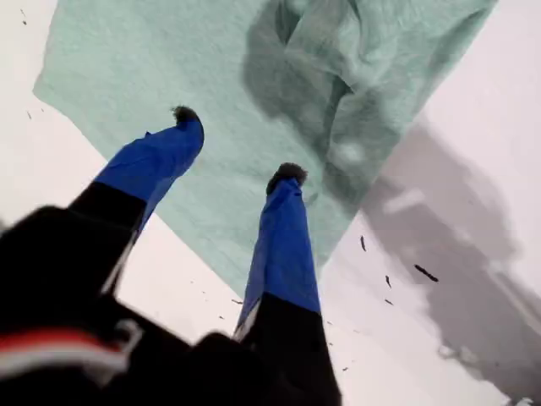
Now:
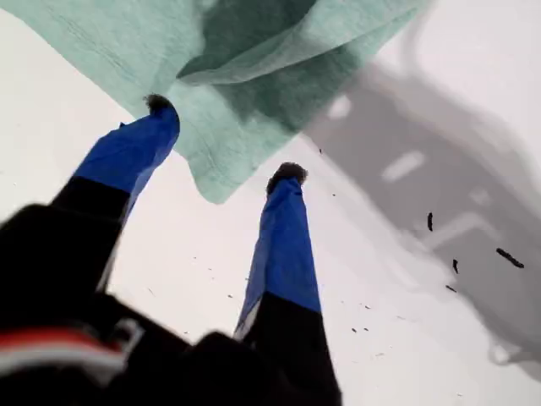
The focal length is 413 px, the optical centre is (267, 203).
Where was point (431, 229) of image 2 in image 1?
[365, 250]
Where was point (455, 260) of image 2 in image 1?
[387, 276]
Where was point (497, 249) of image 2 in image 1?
[415, 266]
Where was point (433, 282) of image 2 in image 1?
[373, 296]
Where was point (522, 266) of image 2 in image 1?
[437, 280]
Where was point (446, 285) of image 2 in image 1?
[385, 299]
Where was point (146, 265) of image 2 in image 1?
[154, 291]
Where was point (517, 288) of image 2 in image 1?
[437, 300]
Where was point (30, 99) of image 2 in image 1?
[73, 155]
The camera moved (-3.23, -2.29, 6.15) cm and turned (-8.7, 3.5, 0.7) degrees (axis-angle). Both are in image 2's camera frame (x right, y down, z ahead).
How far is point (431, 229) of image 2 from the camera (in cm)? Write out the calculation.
Match in image 1: (365, 250)
Lens distortion: small
Without the rotation = (365, 250) rotated by (8.7, -3.5, -0.7) degrees = (338, 186)
Disparity in x = 338 - 431 = -93 px
Pixels from centre = 338 - 267 = 71 px
Depth = (focal length * move right - pixels from centre * move ahead) / disparity = (413 * (-3.23) - 71 * 6.15) / (-93) = (-1333.99 - 436.65) / (-93) = -1770.64 / (-93) = 19.0 cm
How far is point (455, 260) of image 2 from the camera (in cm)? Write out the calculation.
Match in image 1: (387, 276)
Lens distortion: small
Without the rotation = (387, 276) rotated by (8.7, -3.5, -0.7) degrees = (359, 211)
Disparity in x = 359 - 455 = -96 px
Pixels from centre = 359 - 267 = 92 px
Depth = (focal length * move right - pixels from centre * move ahead) / disparity = (413 * (-3.23) - 92 * 6.15) / (-96) = (-1333.99 - 565.8) / (-96) = -1899.79 / (-96) = 19.8 cm
